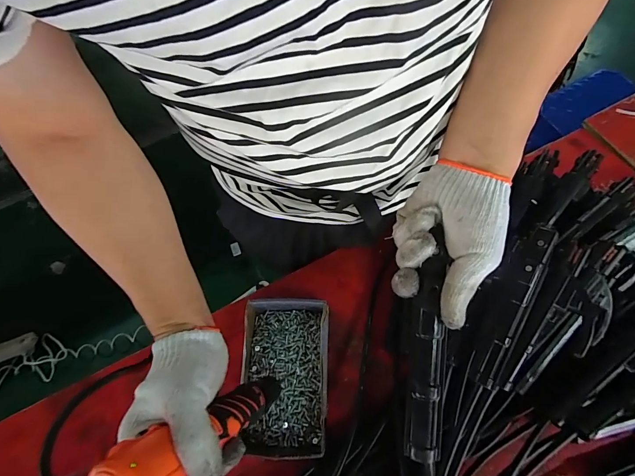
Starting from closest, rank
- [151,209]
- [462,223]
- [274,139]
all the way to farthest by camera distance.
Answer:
[274,139]
[462,223]
[151,209]

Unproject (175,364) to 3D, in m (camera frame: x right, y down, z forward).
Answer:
(-0.120, 0.108, 0.304)

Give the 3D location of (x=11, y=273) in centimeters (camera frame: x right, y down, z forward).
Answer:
(-127.4, 14.6, 150.2)

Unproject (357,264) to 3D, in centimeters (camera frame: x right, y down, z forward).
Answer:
(7.0, 4.5, 59.5)

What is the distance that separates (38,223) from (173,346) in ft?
5.688

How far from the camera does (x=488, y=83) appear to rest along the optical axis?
29.0 centimetres

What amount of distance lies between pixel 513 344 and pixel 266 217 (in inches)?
13.55

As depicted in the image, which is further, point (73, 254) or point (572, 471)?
point (73, 254)

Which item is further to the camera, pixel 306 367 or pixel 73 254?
pixel 73 254

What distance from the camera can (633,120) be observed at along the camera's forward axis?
2.203ft

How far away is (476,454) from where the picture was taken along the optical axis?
44.4 cm

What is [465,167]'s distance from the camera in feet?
0.985

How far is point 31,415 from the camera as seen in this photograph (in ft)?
1.720

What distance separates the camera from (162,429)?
28.0cm

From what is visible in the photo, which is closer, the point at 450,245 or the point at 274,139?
the point at 274,139

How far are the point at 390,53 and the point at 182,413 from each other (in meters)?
0.295

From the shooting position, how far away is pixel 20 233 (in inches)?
62.09

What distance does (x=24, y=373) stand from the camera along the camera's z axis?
1.269 m

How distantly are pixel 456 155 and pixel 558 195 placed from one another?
1.003ft

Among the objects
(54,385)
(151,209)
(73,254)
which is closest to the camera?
(151,209)

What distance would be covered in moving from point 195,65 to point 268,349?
42.1cm

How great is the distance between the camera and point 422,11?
0.194 m

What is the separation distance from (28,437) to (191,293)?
1.286ft
